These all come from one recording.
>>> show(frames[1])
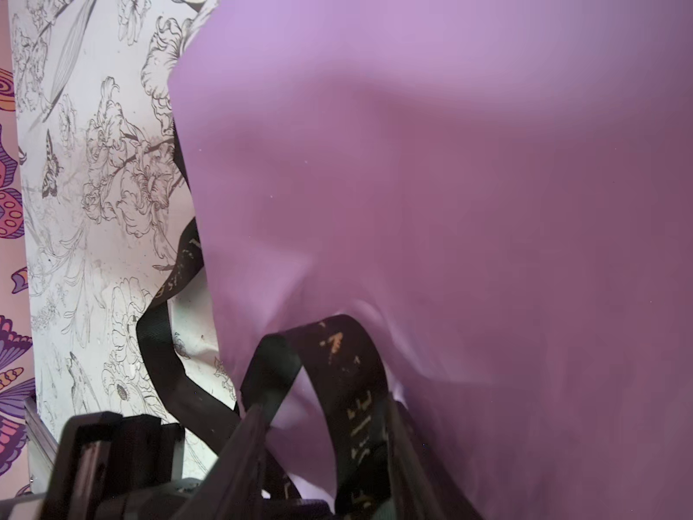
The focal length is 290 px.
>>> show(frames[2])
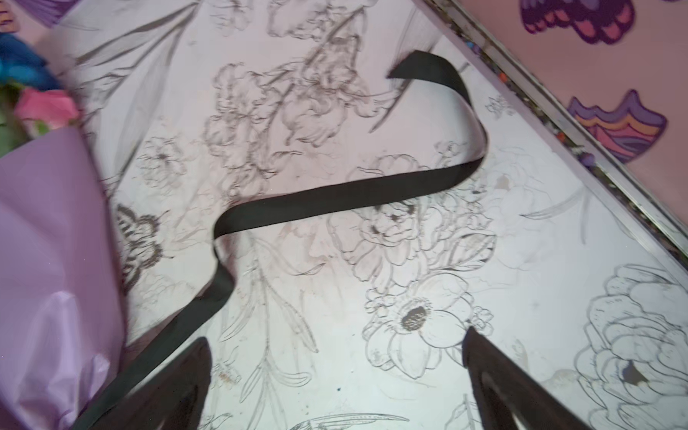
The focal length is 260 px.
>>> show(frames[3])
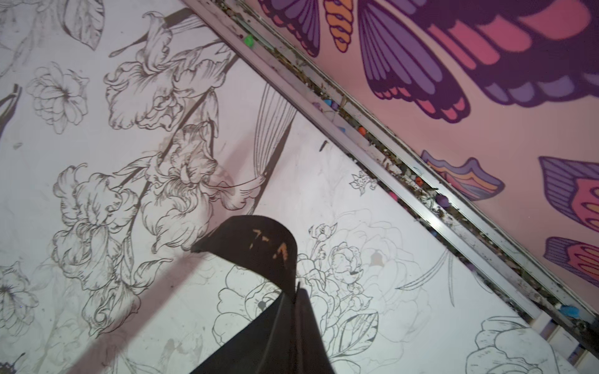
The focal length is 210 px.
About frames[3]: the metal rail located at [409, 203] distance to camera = 19.9 centimeters
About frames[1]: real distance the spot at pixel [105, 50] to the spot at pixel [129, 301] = 22.4 centimeters
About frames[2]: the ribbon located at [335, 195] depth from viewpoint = 23.9 centimeters
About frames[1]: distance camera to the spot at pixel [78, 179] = 30.7 centimeters
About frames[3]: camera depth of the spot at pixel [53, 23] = 20.4 centimeters
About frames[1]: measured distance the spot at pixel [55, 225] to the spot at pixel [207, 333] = 32.8 centimeters
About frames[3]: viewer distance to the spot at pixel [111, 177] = 19.3 centimeters
